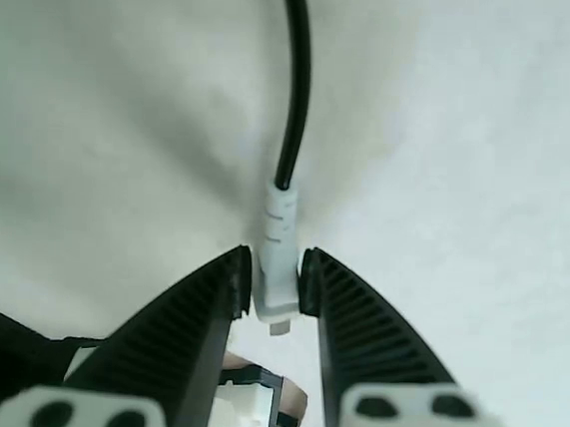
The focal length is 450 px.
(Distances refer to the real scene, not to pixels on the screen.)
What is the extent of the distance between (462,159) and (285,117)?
41mm

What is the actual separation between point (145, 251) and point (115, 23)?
0.258 feet

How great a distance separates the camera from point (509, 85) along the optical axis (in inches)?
3.41

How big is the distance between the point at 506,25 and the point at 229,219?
0.082 m

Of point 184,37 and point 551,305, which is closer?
point 184,37

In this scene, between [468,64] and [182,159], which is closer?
[468,64]

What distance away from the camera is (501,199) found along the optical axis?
10.8cm

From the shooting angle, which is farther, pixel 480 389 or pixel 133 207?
pixel 480 389

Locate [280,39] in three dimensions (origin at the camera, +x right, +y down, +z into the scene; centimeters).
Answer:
(-0.1, -3.4, 8.7)

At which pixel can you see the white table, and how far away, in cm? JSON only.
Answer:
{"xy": [471, 118], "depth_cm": 9.3}

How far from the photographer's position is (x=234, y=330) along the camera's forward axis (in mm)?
180

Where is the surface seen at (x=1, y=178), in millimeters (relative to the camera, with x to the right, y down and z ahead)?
(-83, -10, 131)

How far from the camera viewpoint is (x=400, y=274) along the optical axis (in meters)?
0.136

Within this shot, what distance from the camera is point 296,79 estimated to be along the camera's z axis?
89 mm

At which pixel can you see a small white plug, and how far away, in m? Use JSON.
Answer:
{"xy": [279, 238], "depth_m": 0.116}

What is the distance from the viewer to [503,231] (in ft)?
0.380

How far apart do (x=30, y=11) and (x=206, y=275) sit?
0.070 meters

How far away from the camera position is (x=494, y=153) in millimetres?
99

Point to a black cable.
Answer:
[296, 68]

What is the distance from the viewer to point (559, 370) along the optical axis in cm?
16.3
